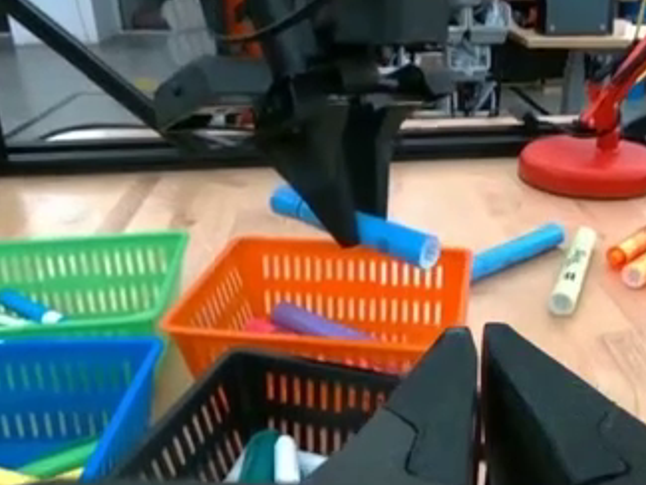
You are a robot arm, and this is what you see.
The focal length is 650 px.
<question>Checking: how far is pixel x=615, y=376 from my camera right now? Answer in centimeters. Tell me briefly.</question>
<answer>From where the picture was taken, pixel x=615, y=376 is about 36.0 centimeters away.</answer>
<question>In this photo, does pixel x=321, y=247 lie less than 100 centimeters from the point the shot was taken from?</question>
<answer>yes</answer>
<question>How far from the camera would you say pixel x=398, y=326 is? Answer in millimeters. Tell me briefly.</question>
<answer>Pixel x=398, y=326 sits 415 millimeters from the camera.</answer>
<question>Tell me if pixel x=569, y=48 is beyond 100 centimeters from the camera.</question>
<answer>yes</answer>
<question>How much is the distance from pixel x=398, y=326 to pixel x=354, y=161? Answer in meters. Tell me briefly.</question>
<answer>A straight line from pixel x=398, y=326 to pixel x=354, y=161 would be 0.115 meters long.</answer>
